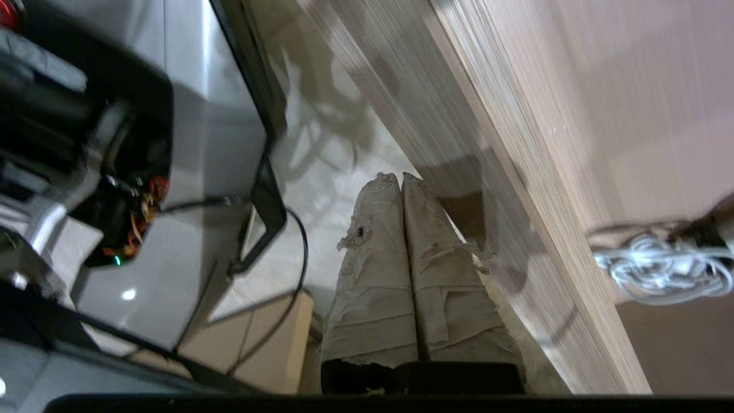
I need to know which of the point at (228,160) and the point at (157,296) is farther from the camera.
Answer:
the point at (157,296)
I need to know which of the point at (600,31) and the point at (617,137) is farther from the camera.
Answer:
the point at (617,137)
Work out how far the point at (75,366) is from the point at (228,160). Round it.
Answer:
22 centimetres
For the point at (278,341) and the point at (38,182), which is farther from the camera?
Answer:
the point at (278,341)
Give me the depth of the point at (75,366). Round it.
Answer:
22 centimetres
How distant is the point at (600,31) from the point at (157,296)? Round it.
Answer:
60 centimetres
